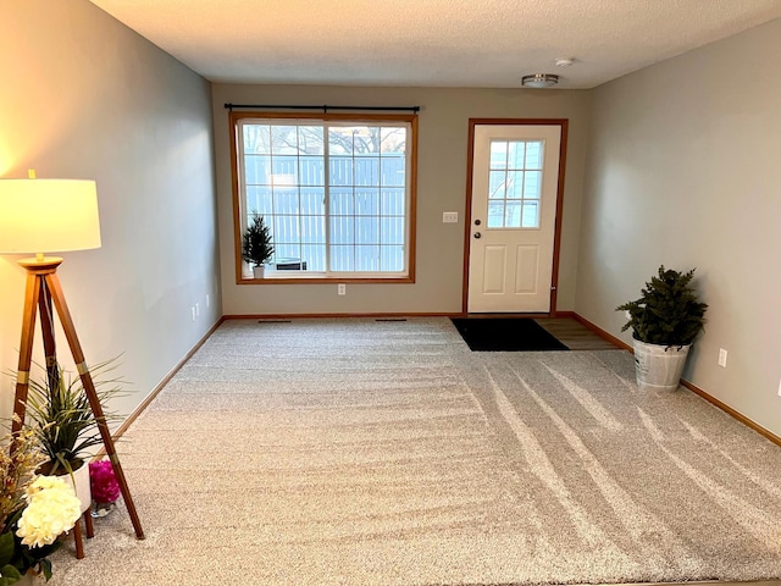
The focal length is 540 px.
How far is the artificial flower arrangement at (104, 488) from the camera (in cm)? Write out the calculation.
Opposite edges: (101, 458), (106, 516)
Real span: about 24.0 cm
Apparent span = sqrt((106 - 101)^2 + (516 - 458)^2) = 58 px
Depth = focal length * real span / apparent span = 540 * 24.0 / 58 = 223.4 cm
